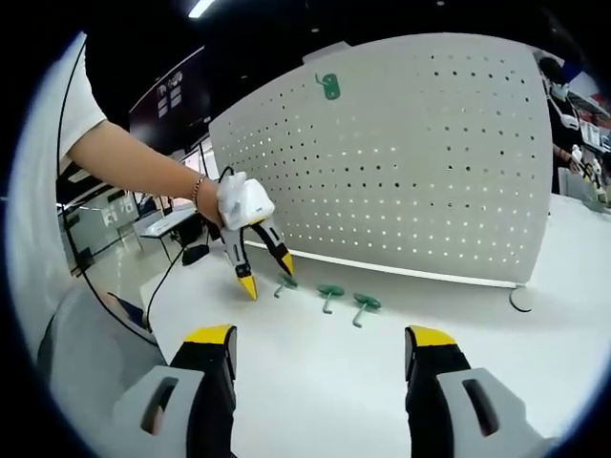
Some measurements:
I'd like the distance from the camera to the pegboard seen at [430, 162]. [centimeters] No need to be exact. 23 cm
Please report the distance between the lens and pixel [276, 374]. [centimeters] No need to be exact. 19 cm
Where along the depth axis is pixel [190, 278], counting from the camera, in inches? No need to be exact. 17 in
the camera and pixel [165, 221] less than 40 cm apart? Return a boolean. false
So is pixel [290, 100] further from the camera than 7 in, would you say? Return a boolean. true
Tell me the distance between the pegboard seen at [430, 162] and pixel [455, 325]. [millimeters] 217 mm
